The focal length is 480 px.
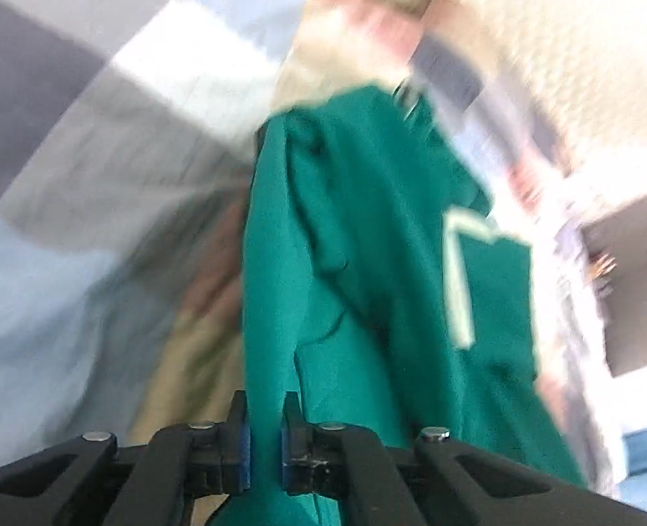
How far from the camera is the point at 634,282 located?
170.1 centimetres

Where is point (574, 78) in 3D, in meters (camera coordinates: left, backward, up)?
(-0.731, -1.159, 0.531)

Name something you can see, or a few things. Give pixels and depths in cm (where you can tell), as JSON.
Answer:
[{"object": "checked bedspread", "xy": [0, 161], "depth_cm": 25.6}, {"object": "large green garment", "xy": [369, 288]}]

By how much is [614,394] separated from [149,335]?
192.1cm

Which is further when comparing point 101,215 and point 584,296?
point 584,296

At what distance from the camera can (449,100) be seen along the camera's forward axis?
89.7cm

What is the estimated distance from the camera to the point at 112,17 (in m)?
0.39

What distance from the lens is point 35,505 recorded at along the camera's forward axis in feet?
0.19

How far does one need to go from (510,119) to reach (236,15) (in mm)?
681

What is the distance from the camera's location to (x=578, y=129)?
127.0 centimetres

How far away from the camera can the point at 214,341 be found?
1.058ft

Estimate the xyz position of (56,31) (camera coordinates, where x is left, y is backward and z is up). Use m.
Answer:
(0.222, -0.329, 0.206)

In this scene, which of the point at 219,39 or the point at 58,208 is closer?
the point at 58,208

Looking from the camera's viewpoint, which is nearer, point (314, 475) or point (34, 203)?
point (314, 475)

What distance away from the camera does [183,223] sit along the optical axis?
34.9cm

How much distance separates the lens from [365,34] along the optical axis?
0.77 m

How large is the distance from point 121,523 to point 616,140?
162.0cm

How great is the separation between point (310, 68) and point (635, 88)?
114.4 cm
